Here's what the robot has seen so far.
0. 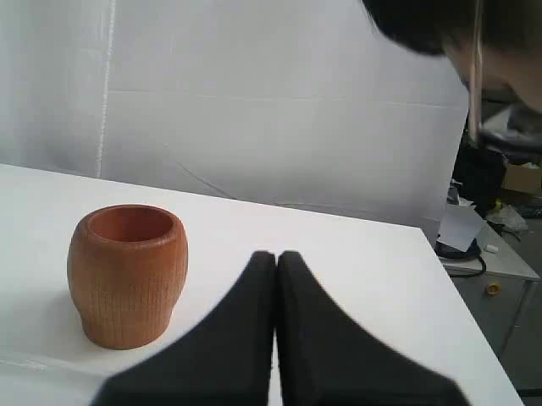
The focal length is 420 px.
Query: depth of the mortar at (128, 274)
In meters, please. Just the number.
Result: 0.351
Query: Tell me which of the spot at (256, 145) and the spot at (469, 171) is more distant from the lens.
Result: spot at (469, 171)
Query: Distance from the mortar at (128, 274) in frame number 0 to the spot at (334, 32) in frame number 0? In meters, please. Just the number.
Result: 0.552
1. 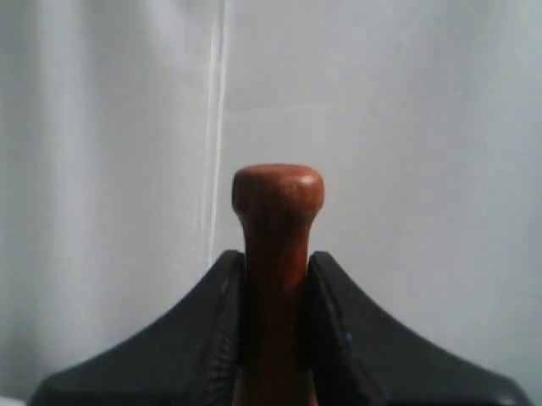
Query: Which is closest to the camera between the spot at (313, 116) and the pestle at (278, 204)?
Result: pestle at (278, 204)
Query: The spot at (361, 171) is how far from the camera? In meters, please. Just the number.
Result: 0.554
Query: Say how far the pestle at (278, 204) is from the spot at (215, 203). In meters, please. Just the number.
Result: 0.499
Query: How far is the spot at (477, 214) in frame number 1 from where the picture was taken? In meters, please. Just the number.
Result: 0.522
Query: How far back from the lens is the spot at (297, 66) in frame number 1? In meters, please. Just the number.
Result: 0.555
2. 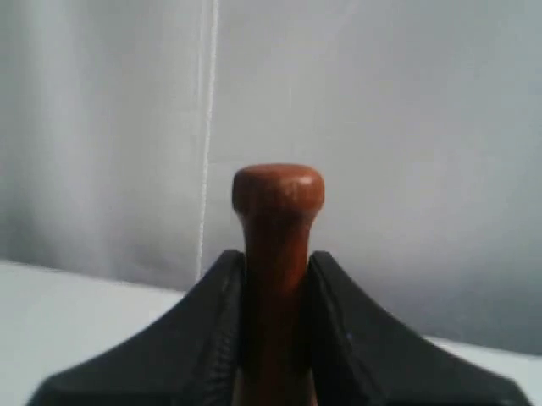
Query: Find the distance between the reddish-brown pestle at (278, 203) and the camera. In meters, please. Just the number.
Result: 0.101
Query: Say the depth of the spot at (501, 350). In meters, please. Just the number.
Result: 0.549
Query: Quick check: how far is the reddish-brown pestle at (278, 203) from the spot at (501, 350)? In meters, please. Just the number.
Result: 0.579
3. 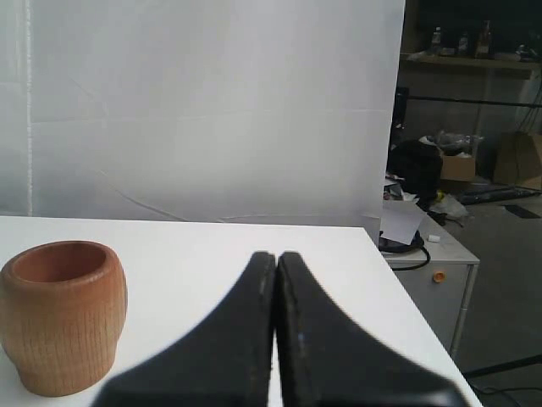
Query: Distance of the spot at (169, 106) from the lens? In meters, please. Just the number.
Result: 0.760
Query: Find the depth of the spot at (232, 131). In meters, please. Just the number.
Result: 0.780
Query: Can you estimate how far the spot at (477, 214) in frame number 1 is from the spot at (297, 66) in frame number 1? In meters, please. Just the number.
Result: 0.297
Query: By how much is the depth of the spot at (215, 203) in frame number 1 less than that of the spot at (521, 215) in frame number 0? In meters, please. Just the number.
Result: 2.604
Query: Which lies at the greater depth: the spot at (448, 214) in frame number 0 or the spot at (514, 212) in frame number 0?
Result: spot at (514, 212) in frame number 0
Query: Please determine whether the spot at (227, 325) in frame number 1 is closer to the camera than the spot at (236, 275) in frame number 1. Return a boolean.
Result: True
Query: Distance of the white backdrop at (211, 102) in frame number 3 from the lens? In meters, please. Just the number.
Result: 0.761
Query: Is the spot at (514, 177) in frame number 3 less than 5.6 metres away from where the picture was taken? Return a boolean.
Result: True
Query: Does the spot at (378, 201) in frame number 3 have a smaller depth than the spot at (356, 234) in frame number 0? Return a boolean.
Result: False
